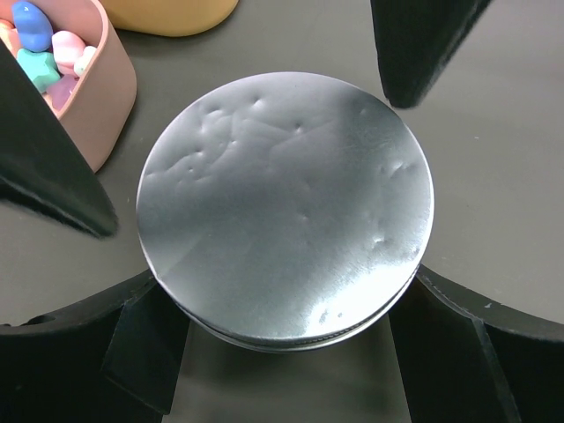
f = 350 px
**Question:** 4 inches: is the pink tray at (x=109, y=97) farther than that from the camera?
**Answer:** yes

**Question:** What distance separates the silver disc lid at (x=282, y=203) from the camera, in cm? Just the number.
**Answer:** 9.1

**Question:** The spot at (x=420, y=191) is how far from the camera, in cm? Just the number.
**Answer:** 9.0

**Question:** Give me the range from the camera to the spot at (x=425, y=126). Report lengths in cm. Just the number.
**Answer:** 17.8

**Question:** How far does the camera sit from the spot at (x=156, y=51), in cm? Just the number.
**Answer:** 20.3

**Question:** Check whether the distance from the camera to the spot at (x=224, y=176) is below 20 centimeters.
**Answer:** yes

